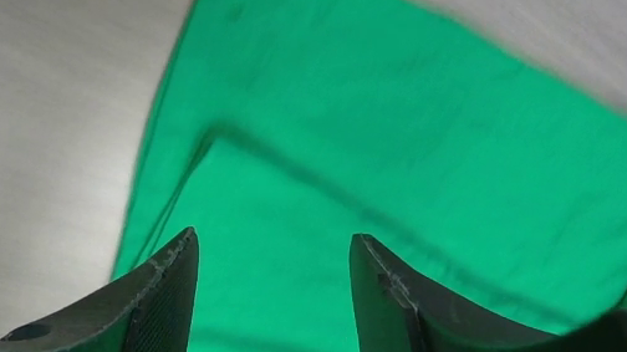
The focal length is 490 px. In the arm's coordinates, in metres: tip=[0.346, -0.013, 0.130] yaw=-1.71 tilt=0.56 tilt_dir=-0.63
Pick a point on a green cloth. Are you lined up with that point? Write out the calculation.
Green cloth: at (327, 110)
Spot straight below the gripper: (214, 134)
Offset right in the image ≈ 0.061 m
Offset up in the image ≈ 0.009 m
Image right, in the arm's axes = (cos(yaw), sin(yaw)) = (cos(-1.71), sin(-1.71)) = (-0.139, -0.990)
Image up, in the arm's axes = (-sin(yaw), cos(yaw)) = (0.990, -0.139)
Move = offset right * image right + offset up * image up = 0.061 * (-0.139, -0.990) + 0.009 * (0.990, -0.139) = (0.000, -0.062) m
New position = tip + move = (0.346, -0.013) + (0.000, -0.062) = (0.346, -0.075) m
Distance to move = sqrt(0.000^2 + (-0.062)^2) = 0.062 m
Lined up (within 0.02 m)? 0.062 >= 0.02, so no
